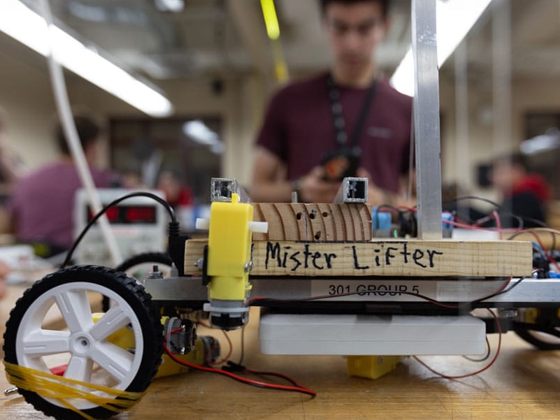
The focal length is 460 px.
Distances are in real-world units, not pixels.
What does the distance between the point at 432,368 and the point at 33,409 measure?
459 millimetres

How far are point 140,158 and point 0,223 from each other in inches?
60.0

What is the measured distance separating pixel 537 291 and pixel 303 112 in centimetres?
107

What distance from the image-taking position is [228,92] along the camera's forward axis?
7129 millimetres

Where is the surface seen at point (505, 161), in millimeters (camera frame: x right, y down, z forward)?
(2183, -474, 4358)

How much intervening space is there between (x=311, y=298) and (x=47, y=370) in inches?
10.6

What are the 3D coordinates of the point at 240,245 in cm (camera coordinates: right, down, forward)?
(-3, 3, 40)

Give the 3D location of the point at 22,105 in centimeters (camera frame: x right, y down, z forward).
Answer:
(-350, -142, 631)

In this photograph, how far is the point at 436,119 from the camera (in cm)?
51

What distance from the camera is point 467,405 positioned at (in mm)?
464

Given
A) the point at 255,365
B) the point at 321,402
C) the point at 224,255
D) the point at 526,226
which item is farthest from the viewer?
the point at 526,226

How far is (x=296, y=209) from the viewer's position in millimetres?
456

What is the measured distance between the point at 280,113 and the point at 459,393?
1.14 meters

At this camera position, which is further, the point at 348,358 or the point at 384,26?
the point at 384,26

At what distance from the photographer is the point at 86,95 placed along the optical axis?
23.5 feet

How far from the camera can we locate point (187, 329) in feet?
1.51

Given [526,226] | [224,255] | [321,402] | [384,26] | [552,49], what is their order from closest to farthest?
1. [224,255]
2. [321,402]
3. [526,226]
4. [384,26]
5. [552,49]

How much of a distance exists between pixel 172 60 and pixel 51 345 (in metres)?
5.65

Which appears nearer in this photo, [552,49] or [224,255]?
[224,255]

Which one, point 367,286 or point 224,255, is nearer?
point 224,255

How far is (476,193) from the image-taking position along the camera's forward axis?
6985 mm

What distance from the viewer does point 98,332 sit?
44 centimetres

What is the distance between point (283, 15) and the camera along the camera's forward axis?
188 inches
